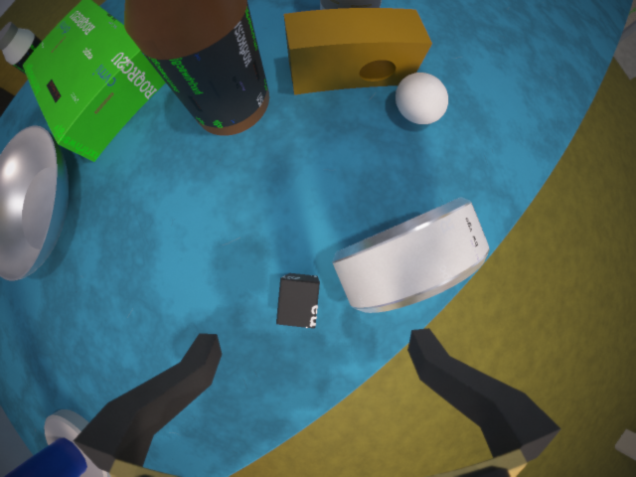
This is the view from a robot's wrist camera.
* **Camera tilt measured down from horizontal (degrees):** 85
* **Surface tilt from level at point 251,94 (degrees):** 90
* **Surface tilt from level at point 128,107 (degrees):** 90
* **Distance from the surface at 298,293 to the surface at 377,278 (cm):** 3.8
